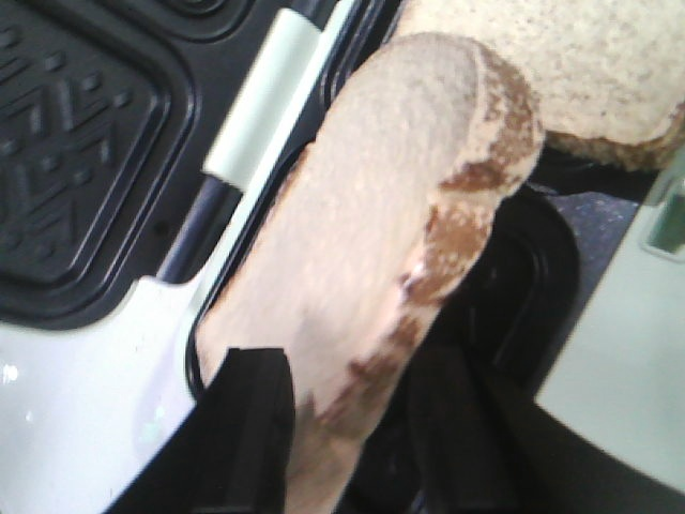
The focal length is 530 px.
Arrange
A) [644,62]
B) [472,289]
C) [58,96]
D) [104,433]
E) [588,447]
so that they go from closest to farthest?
[588,447] → [644,62] → [472,289] → [58,96] → [104,433]

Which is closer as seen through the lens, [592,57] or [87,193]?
[592,57]

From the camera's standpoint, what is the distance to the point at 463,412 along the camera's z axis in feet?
0.29

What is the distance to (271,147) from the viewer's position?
0.23 metres

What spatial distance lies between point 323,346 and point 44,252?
13.5 centimetres

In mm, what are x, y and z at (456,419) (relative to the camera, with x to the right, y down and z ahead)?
(19, 29, 88)

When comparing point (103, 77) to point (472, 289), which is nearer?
point (472, 289)

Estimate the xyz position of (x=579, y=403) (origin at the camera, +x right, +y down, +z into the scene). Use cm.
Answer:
(6.2, 4.1, 13.6)

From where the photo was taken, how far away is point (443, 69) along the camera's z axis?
4.49 inches

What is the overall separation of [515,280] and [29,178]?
0.562ft

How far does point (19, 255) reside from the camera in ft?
0.65

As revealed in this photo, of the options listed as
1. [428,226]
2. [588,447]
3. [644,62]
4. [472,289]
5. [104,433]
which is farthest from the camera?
[104,433]

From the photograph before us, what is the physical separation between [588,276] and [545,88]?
5.2cm

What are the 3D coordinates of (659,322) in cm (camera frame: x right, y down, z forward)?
(7.9, 1.9, 13.0)

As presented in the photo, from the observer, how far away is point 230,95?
8.80 inches

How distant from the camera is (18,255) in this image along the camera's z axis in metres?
0.20

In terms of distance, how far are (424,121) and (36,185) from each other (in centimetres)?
15.1

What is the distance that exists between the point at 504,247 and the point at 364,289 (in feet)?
0.21

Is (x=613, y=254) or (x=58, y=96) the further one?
(x=58, y=96)

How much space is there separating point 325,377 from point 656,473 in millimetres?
81

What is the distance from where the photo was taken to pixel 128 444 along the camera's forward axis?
320mm

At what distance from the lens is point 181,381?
0.31 m

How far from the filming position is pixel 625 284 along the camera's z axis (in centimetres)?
13.7
